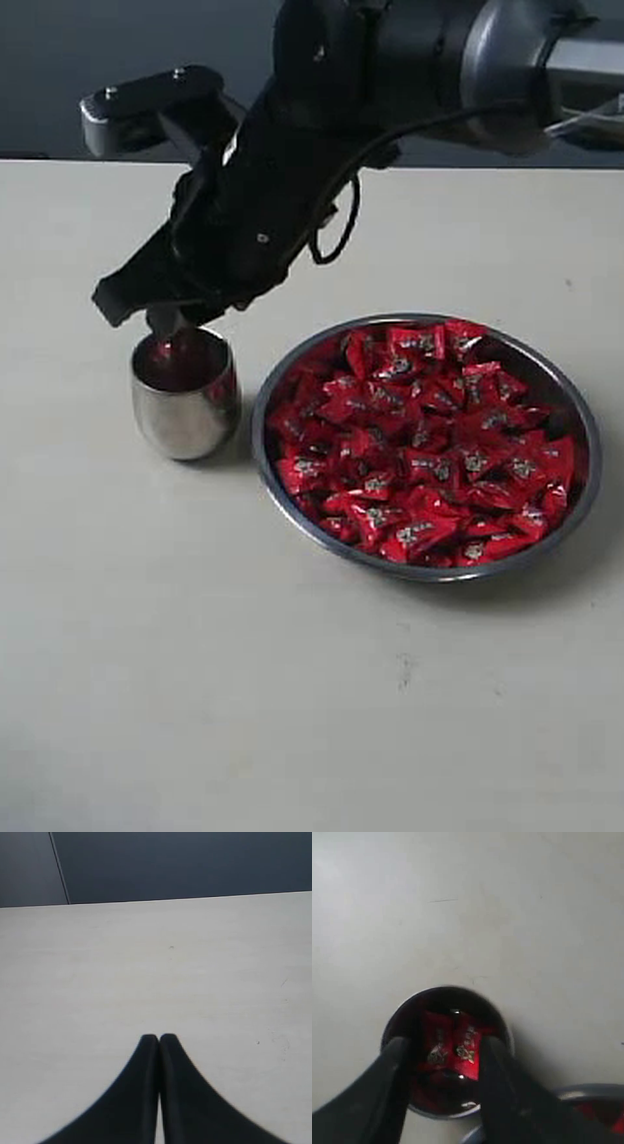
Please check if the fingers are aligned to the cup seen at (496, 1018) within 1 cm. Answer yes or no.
No

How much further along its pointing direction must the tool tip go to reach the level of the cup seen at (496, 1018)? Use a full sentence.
Along where the gripper points, the separation between its tips and the cup seen at (496, 1018) is 4.5 cm.

